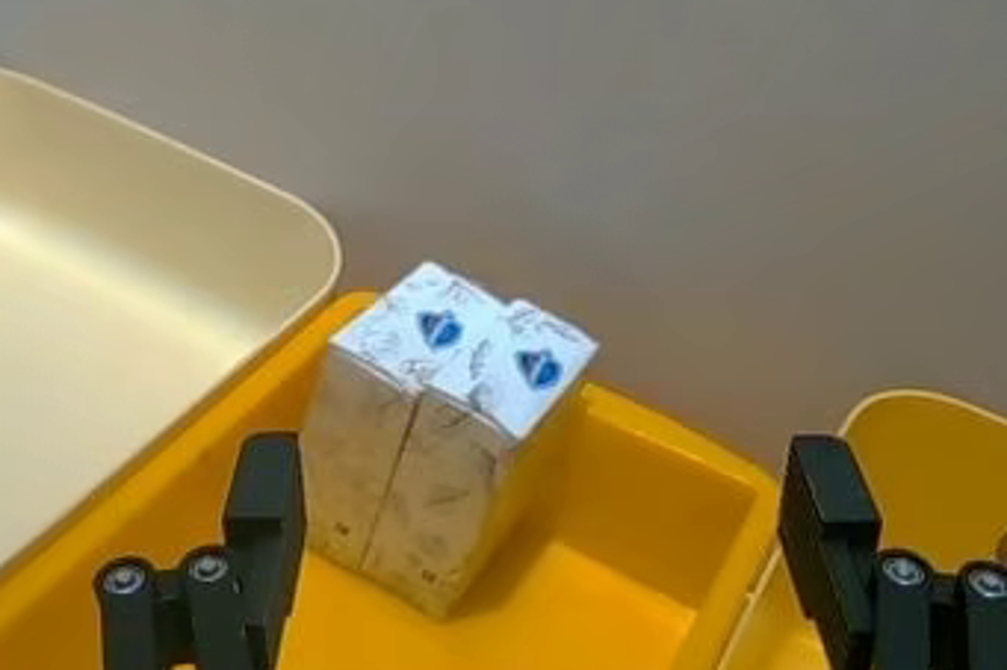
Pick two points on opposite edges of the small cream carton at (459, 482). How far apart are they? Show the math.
Actual size ≈ 11.2 cm
Edges: (403, 595), (544, 313)
Size in pixels = √((544 - 403)² + (595 - 313)²) = 315 px
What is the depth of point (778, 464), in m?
0.42
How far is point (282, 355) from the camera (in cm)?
41.4
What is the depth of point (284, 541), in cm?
15.5
